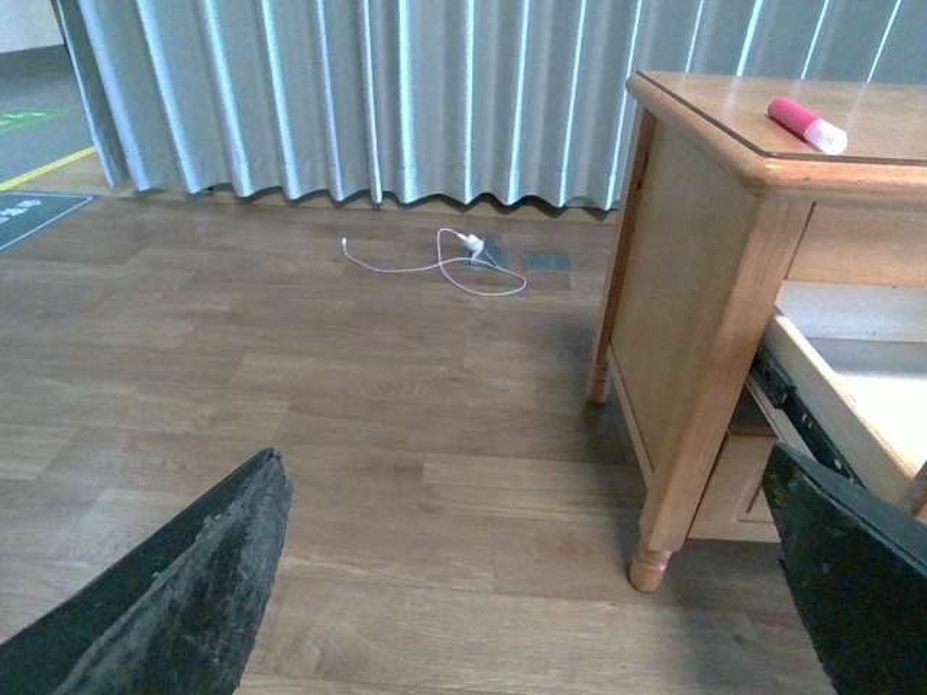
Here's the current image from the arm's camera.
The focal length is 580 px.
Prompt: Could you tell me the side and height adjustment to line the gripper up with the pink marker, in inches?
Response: right: 9.4 inches; up: 0.2 inches

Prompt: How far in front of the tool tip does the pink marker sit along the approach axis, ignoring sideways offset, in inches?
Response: 14.3 inches

